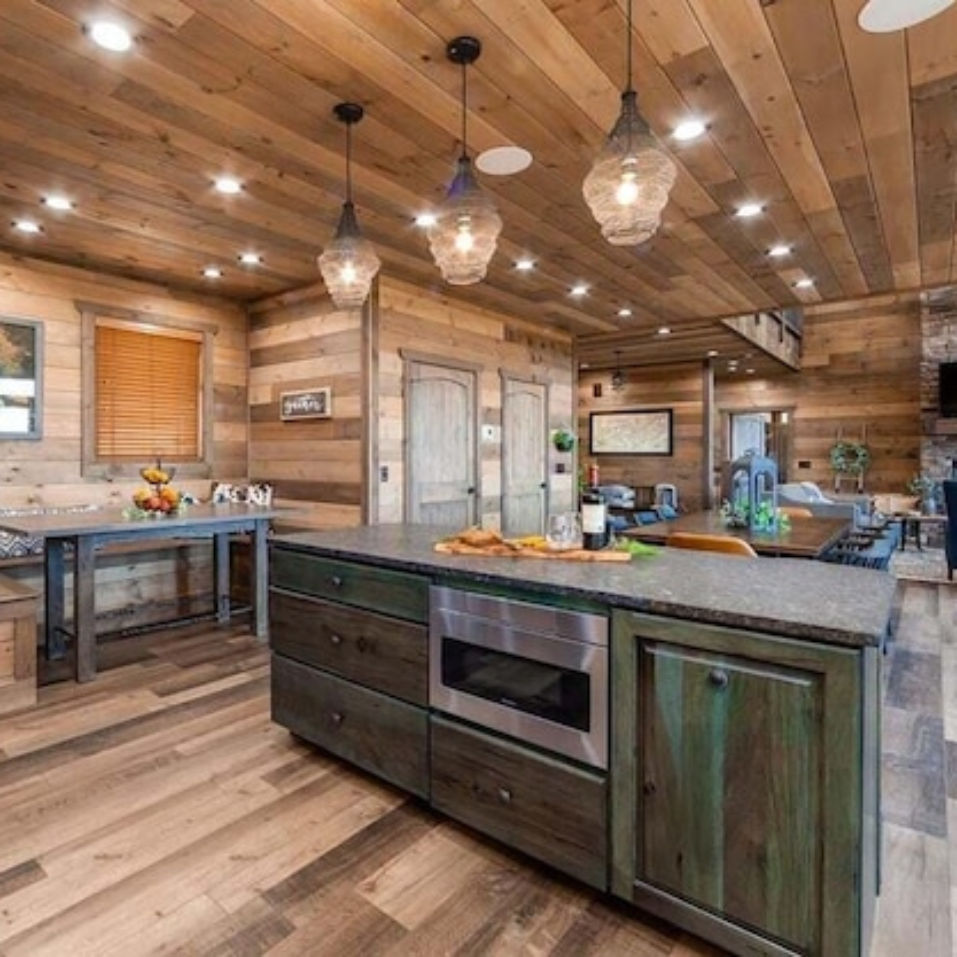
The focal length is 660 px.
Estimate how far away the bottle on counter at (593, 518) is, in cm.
228.7
